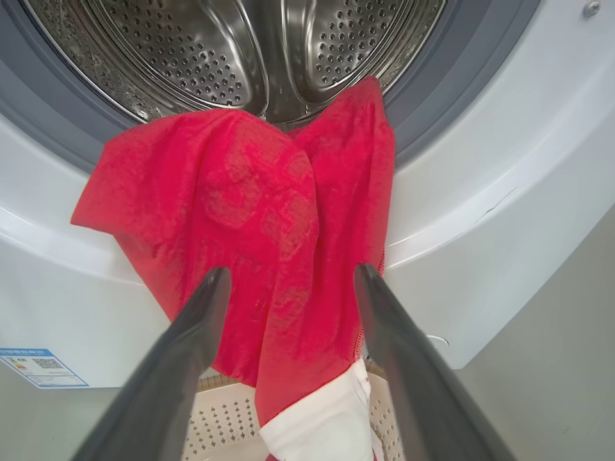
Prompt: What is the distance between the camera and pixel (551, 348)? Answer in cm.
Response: 47.6 centimetres.

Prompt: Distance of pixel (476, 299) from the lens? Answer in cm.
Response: 31.1 centimetres.

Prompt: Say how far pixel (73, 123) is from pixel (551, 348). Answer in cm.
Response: 64.0 centimetres.

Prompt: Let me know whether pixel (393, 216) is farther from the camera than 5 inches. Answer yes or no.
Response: Yes.

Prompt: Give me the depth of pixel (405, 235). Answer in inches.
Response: 10.2 inches.

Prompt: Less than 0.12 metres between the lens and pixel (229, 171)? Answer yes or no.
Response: No.

